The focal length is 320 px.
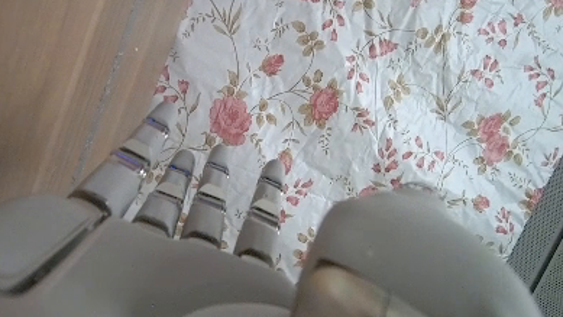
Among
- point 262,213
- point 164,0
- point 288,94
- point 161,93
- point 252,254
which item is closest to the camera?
point 252,254

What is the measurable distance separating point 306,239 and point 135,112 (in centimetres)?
40.0

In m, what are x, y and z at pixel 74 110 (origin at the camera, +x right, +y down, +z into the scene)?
(-0.161, -0.035, 0.228)

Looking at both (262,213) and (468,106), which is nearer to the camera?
(262,213)

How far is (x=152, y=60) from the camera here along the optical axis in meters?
0.42

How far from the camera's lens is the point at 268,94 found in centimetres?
60.1

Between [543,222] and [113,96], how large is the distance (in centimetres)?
164.5

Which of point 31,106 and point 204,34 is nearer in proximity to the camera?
point 31,106

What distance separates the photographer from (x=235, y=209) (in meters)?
0.61

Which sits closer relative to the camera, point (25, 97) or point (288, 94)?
point (25, 97)

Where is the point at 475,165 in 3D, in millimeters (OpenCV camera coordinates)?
(388, 15, 737)

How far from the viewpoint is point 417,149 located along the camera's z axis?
2.272ft

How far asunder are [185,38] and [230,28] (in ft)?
0.26

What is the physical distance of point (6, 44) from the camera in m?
0.13

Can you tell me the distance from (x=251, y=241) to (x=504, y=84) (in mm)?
759

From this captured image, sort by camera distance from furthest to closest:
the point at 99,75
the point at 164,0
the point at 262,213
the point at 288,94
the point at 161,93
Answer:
the point at 288,94
the point at 161,93
the point at 164,0
the point at 99,75
the point at 262,213

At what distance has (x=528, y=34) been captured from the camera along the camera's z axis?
71.9cm

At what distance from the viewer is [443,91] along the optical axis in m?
0.69

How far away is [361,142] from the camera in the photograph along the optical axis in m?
0.66

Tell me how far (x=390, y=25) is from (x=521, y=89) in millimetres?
304

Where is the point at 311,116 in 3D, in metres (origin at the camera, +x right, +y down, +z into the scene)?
(0.051, -0.073, 0.629)

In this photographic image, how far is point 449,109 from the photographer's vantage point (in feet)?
2.30

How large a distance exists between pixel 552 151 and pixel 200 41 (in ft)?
2.47
